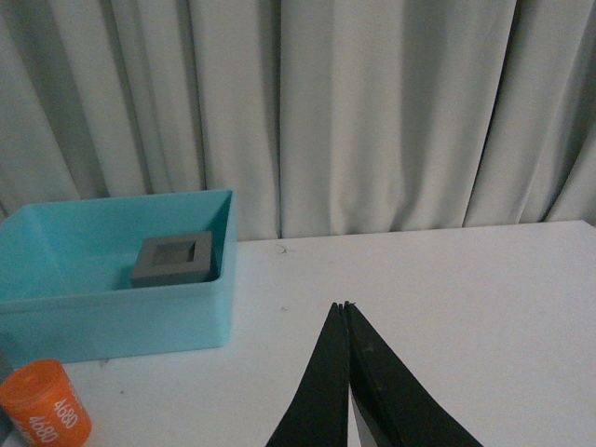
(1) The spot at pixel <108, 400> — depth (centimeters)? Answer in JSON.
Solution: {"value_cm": 38.0}
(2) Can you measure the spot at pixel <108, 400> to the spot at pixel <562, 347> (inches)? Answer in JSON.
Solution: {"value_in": 19.9}
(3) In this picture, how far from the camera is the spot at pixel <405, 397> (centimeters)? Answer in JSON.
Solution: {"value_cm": 6.6}
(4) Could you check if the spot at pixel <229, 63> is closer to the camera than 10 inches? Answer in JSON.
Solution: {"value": false}
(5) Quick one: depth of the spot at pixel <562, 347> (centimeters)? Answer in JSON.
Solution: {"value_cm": 42.2}
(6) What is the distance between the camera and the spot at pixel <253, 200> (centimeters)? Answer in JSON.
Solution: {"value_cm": 59.9}
